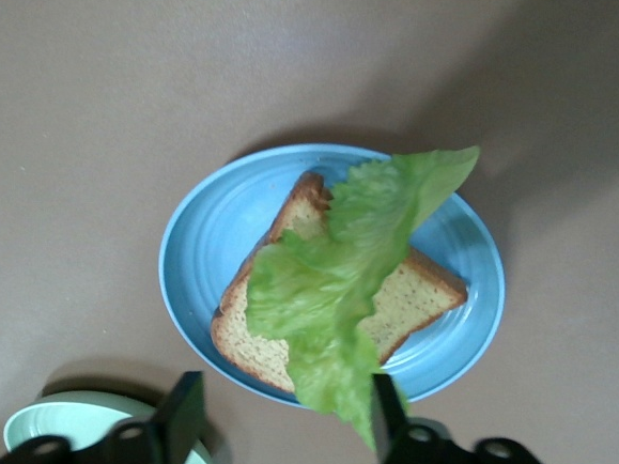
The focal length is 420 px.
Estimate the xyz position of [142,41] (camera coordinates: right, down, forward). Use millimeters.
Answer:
(-81, -93, 204)

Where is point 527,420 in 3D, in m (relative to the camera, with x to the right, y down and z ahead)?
(0.169, 0.147, 0.312)

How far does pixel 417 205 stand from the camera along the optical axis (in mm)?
177

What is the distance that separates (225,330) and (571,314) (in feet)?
0.716

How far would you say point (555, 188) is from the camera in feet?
0.697

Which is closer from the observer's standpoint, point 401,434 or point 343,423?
point 401,434

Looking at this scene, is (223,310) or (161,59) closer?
(161,59)

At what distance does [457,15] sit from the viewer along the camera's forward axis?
179 mm

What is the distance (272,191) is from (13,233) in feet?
0.625

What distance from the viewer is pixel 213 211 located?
0.234m

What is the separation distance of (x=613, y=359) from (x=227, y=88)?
296 millimetres

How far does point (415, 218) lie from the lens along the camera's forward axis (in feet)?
0.583

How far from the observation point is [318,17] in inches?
7.36

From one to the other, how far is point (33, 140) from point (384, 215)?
0.678 ft

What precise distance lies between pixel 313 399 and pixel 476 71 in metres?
0.171

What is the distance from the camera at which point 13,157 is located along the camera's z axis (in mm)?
250

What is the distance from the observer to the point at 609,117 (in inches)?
7.51

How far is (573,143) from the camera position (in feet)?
0.653

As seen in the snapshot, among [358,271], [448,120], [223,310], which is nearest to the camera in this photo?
[358,271]

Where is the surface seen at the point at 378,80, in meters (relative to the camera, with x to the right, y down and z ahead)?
(0.033, -0.072, 0.197)

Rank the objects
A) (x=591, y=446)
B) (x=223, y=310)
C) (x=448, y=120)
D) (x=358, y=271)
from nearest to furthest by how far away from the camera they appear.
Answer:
(x=358, y=271) < (x=448, y=120) < (x=223, y=310) < (x=591, y=446)

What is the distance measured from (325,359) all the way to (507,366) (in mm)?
165

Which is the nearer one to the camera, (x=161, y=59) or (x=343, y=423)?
(x=161, y=59)
